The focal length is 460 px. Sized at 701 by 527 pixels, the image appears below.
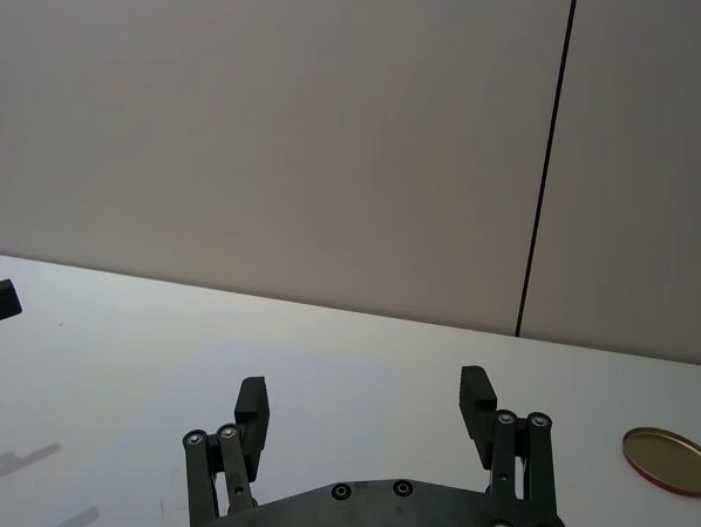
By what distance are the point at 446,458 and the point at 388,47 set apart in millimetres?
388

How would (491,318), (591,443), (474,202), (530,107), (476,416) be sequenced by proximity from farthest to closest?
(491,318) → (474,202) → (530,107) → (591,443) → (476,416)

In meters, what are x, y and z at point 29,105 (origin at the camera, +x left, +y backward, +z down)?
(0.419, -0.599, -0.207)

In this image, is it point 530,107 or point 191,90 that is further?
point 191,90

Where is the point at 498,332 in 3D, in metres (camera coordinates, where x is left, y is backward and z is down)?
(-0.178, -0.552, 0.083)

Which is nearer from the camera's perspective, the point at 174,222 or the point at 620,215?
the point at 620,215

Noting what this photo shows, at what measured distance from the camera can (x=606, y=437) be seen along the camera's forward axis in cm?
39.8

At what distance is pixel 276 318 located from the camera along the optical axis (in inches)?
22.08

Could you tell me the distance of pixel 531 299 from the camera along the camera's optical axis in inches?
20.70

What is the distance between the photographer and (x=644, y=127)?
0.431 meters

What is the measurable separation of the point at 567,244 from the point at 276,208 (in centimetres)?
33.6

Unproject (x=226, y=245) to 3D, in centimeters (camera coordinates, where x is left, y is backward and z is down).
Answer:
(16.2, -60.6, -2.3)

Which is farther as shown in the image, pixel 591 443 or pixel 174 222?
pixel 174 222

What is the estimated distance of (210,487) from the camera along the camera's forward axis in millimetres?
122

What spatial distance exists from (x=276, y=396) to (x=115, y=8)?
0.466m

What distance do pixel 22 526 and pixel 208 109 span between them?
42.9 centimetres

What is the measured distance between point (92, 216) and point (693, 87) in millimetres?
714

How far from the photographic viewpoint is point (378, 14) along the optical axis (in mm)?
455

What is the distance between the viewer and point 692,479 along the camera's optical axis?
35.4 cm

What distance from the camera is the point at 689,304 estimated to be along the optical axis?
48.1 cm

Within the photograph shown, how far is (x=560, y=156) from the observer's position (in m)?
0.460

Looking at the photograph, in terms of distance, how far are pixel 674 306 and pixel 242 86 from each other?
0.528 meters

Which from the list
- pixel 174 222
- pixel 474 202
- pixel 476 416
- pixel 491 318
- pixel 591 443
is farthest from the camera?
pixel 174 222
